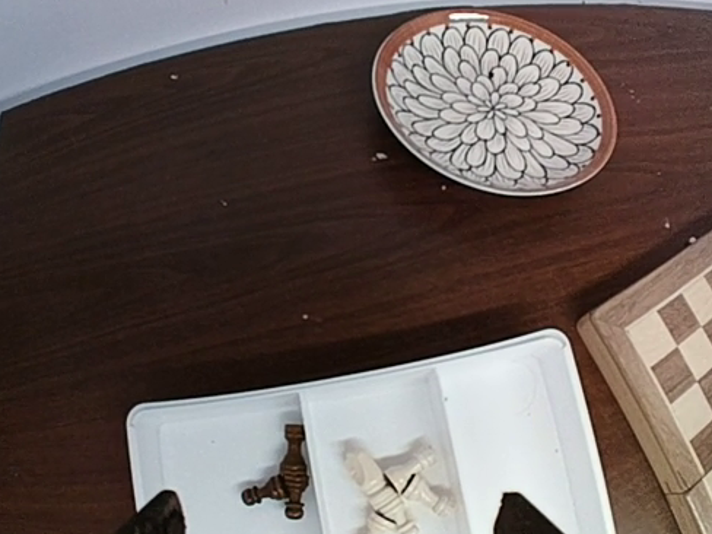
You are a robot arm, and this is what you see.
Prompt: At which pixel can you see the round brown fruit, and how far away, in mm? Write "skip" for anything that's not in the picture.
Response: skip

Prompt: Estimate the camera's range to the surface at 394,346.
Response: 320mm.

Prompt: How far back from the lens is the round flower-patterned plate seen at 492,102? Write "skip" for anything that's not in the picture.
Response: 395mm.

